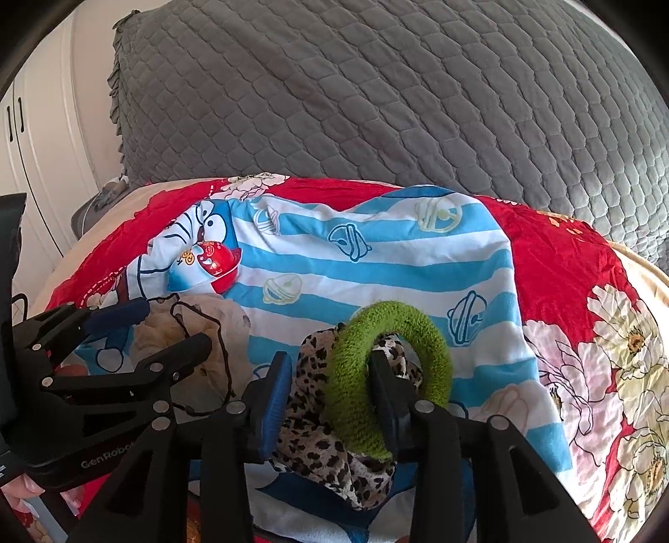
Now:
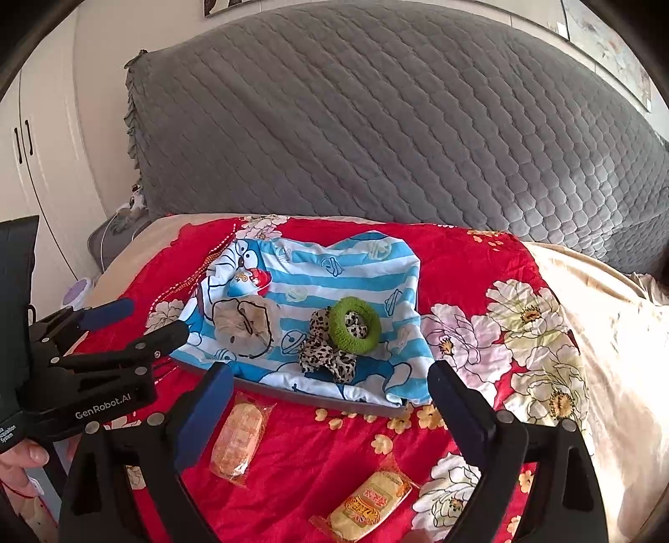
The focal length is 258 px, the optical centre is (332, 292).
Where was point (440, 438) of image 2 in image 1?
out of view
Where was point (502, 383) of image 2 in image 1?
[611, 457]
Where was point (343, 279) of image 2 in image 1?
[370, 266]
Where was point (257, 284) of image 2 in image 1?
[213, 270]
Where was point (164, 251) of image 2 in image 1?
[124, 225]
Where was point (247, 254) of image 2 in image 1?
[210, 220]
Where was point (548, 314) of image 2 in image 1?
[650, 340]
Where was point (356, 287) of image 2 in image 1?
[394, 282]
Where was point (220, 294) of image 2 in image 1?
[158, 285]
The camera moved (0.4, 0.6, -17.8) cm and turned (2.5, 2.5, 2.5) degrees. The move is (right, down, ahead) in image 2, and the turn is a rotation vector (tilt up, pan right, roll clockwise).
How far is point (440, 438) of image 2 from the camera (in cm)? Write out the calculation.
Same point in image 1: out of view, so can't triangulate
Depth ≈ 21.0 cm
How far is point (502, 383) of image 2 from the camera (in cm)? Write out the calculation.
Same point in image 1: (611, 457)
Lens distortion: too large to triangulate
Depth ≈ 24.8 cm
